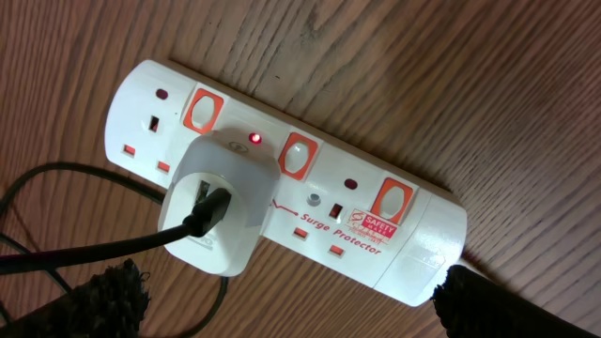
Robot self-check: advance 4 cm in gripper direction; still short of the socket strip seen at [360, 216]? Answer in JSON. -> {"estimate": true}
What is the lateral distance, with direction, from the gripper tips to the socket strip seen at [360, 216]? Measure in cm. No need to be exact. Answer in JSON. Use signs: + is right. -> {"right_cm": 3}
